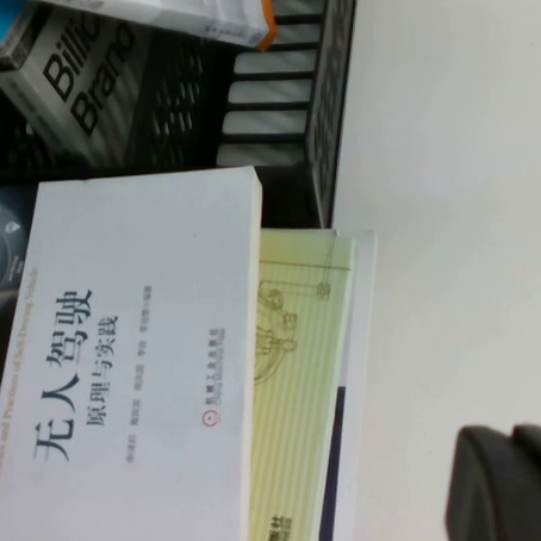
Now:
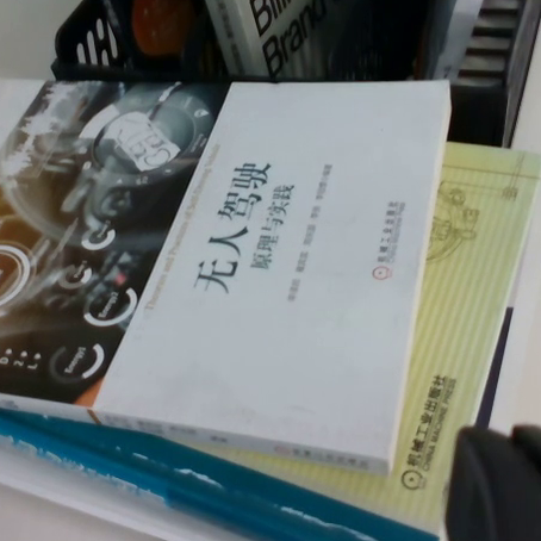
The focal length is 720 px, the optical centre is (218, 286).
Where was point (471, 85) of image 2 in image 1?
[276, 160]
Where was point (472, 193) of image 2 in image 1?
[289, 293]
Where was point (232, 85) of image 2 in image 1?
[40, 186]
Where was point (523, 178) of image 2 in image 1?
[334, 270]
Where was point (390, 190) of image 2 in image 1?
[209, 313]
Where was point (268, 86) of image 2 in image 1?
[77, 184]
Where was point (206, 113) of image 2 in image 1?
[18, 227]
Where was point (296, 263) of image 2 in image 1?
[130, 415]
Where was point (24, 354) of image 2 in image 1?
out of view
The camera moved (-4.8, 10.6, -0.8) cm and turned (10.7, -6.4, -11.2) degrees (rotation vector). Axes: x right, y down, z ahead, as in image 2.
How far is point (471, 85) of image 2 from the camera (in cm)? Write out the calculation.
Match in image 1: (276, 160)
Lens distortion: small
With the camera's turn undone = (276, 160) rotated by (-10.7, 6.4, 11.2) degrees = (367, 316)
Parallax in y = 316 - 85 = 231 px
Pixels from centre = 316 - 286 = 30 px
Depth = (focal length * move down - pixels from centre * move ahead) / parallax = (720 * 10.6 - 30 * (-0.8)) / 231 = (7632 - (-24)) / 231 = 7656 / 231 = 33.1 cm
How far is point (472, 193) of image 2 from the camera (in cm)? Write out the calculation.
Match in image 1: (289, 293)
Lens distortion: small
With the camera's turn undone = (289, 293) rotated by (-10.7, 6.4, 11.2) degrees = (357, 452)
Parallax in y = 452 - 193 = 259 px
Pixels from centre = 452 - 286 = 166 px
Depth = (focal length * move down - pixels from centre * move ahead) / parallax = (720 * 10.6 - 166 * (-0.8)) / 259 = (7632 - (-132.8)) / 259 = 7764.8 / 259 = 30.0 cm
